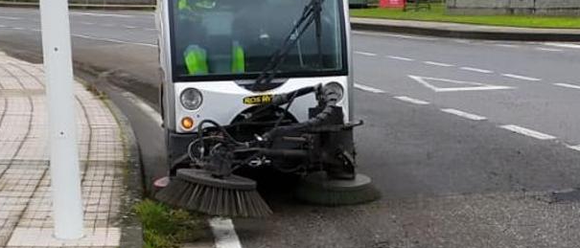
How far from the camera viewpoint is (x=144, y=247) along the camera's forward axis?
6021 mm

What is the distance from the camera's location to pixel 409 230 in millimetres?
6483

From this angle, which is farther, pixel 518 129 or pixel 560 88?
pixel 560 88

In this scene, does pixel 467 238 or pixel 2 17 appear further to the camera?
pixel 2 17

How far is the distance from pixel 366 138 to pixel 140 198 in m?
3.50

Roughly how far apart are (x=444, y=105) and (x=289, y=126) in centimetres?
578

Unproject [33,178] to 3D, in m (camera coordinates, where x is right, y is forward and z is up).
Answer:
(-2.16, 7.91, -0.46)

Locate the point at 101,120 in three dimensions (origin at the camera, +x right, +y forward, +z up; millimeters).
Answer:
(-2313, 11394, 54)

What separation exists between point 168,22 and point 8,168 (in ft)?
7.51

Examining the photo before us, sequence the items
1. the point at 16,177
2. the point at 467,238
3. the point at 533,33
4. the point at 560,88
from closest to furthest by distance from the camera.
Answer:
the point at 467,238, the point at 16,177, the point at 560,88, the point at 533,33

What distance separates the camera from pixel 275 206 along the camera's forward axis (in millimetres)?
7395

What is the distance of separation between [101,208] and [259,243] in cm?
128

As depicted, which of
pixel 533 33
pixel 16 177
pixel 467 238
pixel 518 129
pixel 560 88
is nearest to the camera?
pixel 467 238

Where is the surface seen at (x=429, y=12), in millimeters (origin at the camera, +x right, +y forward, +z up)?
(5559, 34852, 4427)

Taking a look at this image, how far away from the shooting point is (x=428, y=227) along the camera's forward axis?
6539mm

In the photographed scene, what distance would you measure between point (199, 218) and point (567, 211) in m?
2.86

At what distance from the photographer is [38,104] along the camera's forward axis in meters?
12.8

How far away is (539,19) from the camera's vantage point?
28.2 m

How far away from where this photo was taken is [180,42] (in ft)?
23.6

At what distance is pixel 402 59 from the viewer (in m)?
19.2

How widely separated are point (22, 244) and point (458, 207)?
3236mm

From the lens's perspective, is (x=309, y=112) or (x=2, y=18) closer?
(x=309, y=112)

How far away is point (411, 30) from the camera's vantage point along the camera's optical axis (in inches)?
1099
